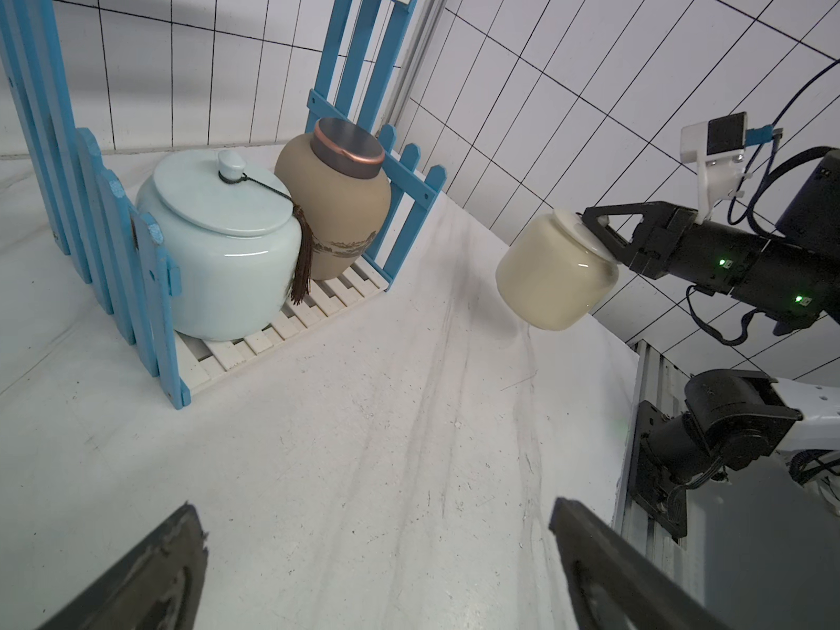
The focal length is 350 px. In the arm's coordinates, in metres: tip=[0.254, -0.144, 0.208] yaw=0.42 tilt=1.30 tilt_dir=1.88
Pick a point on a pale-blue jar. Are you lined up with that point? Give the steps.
Pale-blue jar: pixel (226, 261)
Spot straight below the gripper: (255, 626)
Offset right in the image ≈ -0.078 m
Offset up in the image ≈ 0.168 m
Image right, in the arm's axes = (cos(yaw), sin(yaw)) = (cos(0.42), sin(0.42)) = (0.913, 0.408)
Image up, in the arm's axes = (-sin(yaw), cos(yaw)) = (-0.408, 0.913)
Move = offset right × image right + offset up × image up = -0.078 × (0.913, 0.408) + 0.168 × (-0.408, 0.913) = (-0.140, 0.122) m
Goal = tip + move = (0.254, -0.144) + (-0.140, 0.122) = (0.114, -0.022) m
Length of the move = √((-0.140)² + 0.122²) = 0.186 m
Lined up (within 0.02 m)? 0.186 ≥ 0.02, so no
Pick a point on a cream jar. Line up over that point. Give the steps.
Cream jar: pixel (554, 273)
Spot straight below the gripper: (255, 626)
Offset right in the image ≈ 0.252 m
Offset up in the image ≈ 0.294 m
Image right, in the arm's axes = (cos(yaw), sin(yaw)) = (cos(0.42), sin(0.42)) = (0.913, 0.408)
Image up, in the arm's axes = (-sin(yaw), cos(yaw)) = (-0.408, 0.913)
Move = offset right × image right + offset up × image up = 0.252 × (0.913, 0.408) + 0.294 × (-0.408, 0.913) = (0.110, 0.371) m
Goal = tip + move = (0.254, -0.144) + (0.110, 0.371) = (0.364, 0.227) m
Length of the move = √(0.110² + 0.371²) = 0.387 m
Lined up before the move (within 0.02 m)? 0.387 ≥ 0.02, so no
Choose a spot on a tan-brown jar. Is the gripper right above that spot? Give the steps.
Tan-brown jar: pixel (336, 218)
Spot straight below the gripper: (255, 626)
Offset right in the image ≈ -0.005 m (measured in the arm's xy plane; from this camera angle, the point appears right of the landing spot)
Offset up in the image ≈ 0.268 m
Image right, in the arm's axes = (cos(yaw), sin(yaw)) = (cos(0.42), sin(0.42)) = (0.913, 0.408)
Image up, in the arm's axes = (-sin(yaw), cos(yaw)) = (-0.408, 0.913)
Move = offset right × image right + offset up × image up = -0.005 × (0.913, 0.408) + 0.268 × (-0.408, 0.913) = (-0.114, 0.243) m
Goal = tip + move = (0.254, -0.144) + (-0.114, 0.243) = (0.140, 0.099) m
Length of the move = √((-0.114)² + 0.243²) = 0.268 m
Lined up (within 0.02 m)? 0.268 ≥ 0.02, so no
